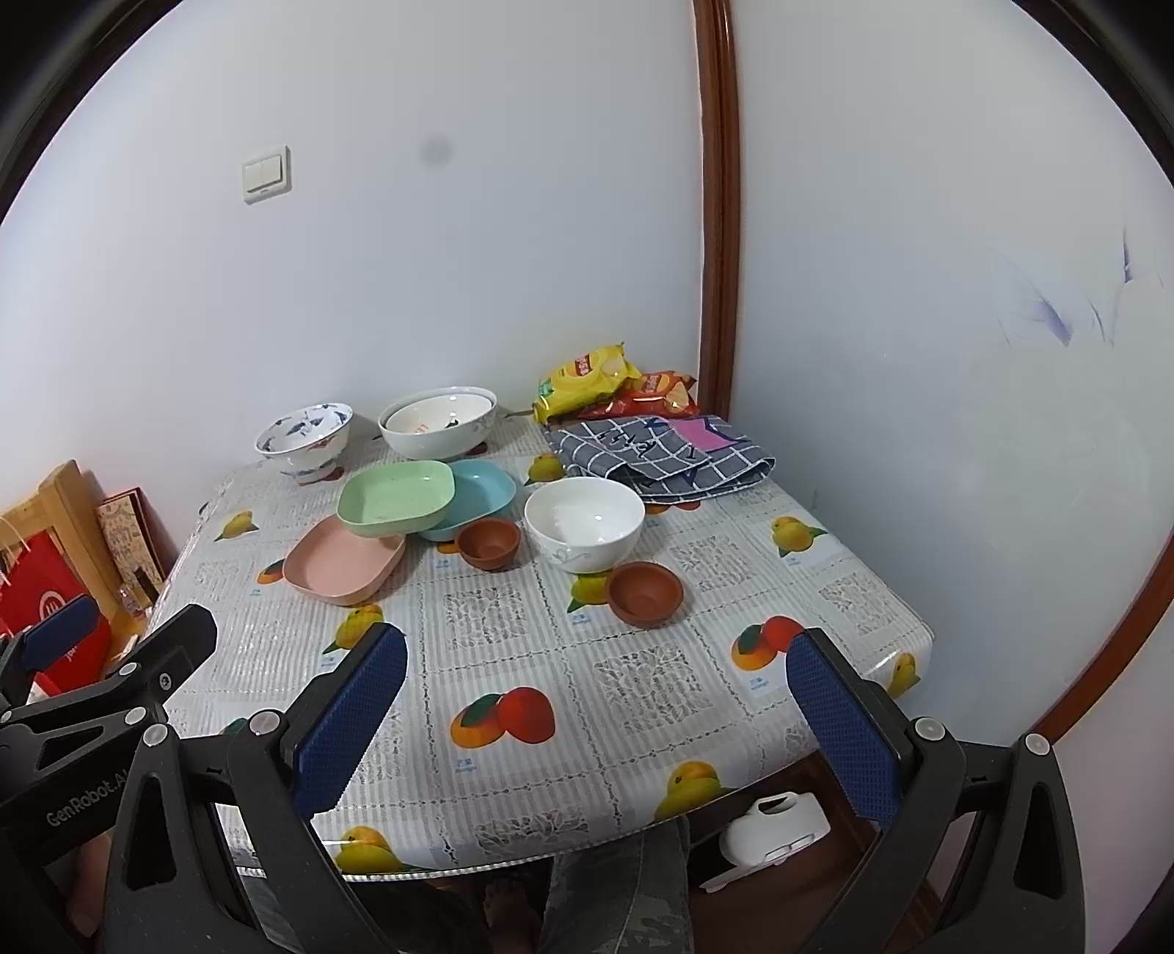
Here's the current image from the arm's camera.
Prompt: nearer the camera? the small brown bowl located at (x=646, y=594) or the white bowl located at (x=585, y=521)
Reply in plain English.
Response: Closer: the small brown bowl

Prompt: nearer the camera? the green plate located at (x=389, y=498) or the blue-and-white bowl located at (x=287, y=439)
Reply in plain English.
Response: Closer: the green plate

Prompt: Teleop here, how wide is the white bowl located at (x=585, y=521) so I can set the jaws? In metres, please. Reply in plain English.
Response: Something like 0.118 metres.

